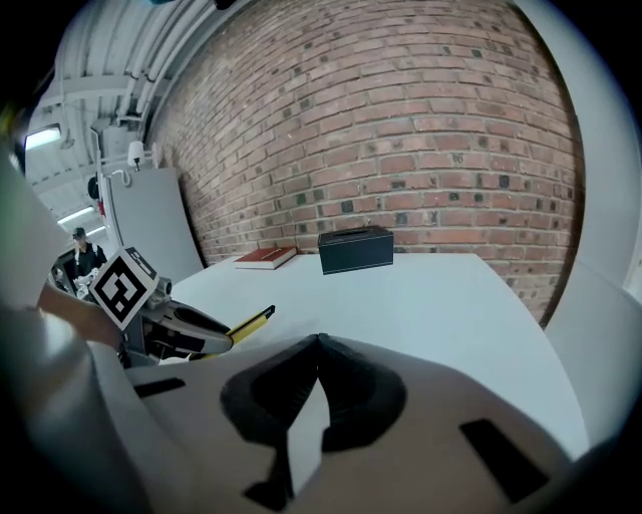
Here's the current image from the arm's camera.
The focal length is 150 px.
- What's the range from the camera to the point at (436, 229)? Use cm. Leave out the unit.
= 41.0
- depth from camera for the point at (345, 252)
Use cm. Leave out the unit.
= 39.4
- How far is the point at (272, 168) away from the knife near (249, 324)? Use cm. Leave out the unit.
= 59.0
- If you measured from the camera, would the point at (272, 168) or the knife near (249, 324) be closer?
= knife near (249, 324)
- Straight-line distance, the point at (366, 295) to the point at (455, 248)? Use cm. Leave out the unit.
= 37.4
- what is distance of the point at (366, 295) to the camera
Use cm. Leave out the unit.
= 30.6
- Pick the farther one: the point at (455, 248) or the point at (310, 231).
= point at (310, 231)
